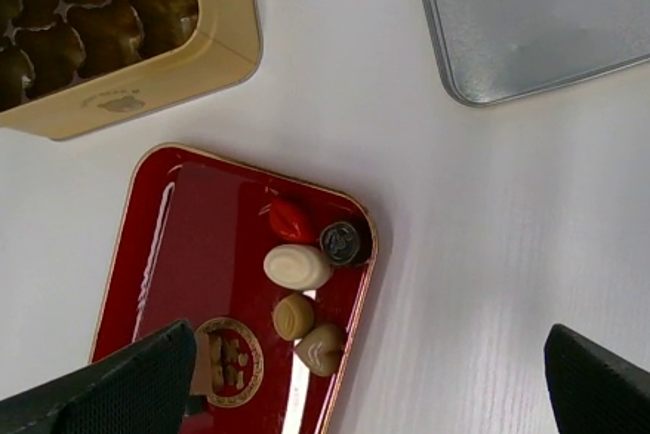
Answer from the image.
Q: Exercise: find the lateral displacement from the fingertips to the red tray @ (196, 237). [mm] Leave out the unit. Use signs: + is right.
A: -111
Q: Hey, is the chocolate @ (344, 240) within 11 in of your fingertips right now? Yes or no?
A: yes
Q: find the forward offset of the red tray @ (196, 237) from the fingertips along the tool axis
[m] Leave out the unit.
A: 0.162
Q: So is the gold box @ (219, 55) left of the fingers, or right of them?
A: left
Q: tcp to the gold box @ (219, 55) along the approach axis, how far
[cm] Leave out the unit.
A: 20.8
